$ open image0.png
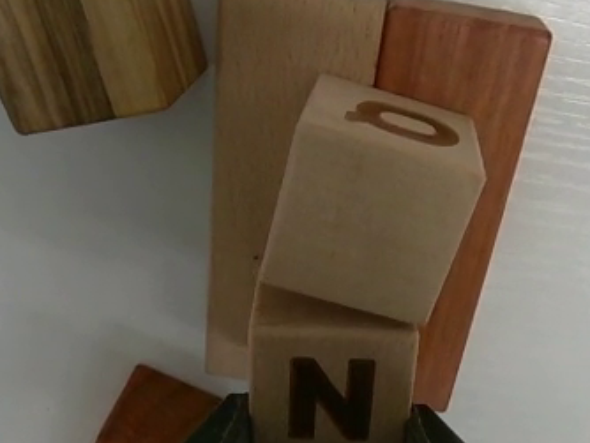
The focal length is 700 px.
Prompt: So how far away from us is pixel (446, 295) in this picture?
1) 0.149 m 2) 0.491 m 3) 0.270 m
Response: 1

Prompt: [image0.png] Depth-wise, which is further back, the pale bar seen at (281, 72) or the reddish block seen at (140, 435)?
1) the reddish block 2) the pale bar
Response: 1

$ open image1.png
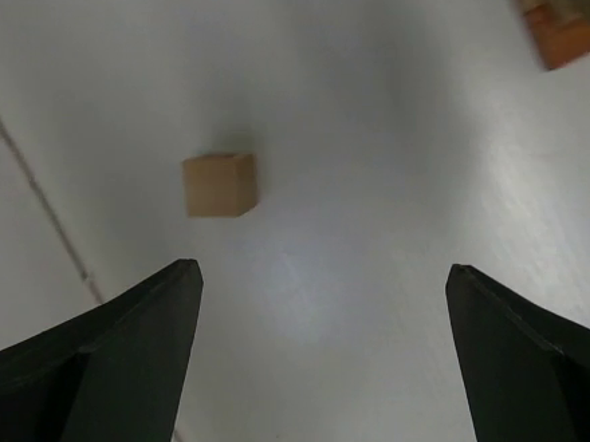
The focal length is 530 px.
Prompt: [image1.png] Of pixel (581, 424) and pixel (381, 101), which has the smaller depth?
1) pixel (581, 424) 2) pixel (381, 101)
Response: 1

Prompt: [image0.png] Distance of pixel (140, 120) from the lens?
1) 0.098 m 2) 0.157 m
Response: 2

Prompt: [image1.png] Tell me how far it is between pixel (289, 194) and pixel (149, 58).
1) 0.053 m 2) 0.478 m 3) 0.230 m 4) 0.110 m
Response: 4

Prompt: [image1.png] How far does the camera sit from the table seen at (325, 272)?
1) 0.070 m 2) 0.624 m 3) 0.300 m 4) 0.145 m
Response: 3

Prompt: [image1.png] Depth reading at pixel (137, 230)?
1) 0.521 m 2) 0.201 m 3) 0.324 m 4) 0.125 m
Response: 3

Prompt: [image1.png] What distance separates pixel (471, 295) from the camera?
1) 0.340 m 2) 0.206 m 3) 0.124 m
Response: 3

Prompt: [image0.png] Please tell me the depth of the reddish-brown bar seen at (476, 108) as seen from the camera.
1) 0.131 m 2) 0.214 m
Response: 1

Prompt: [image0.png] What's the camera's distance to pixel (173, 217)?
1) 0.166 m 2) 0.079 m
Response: 1

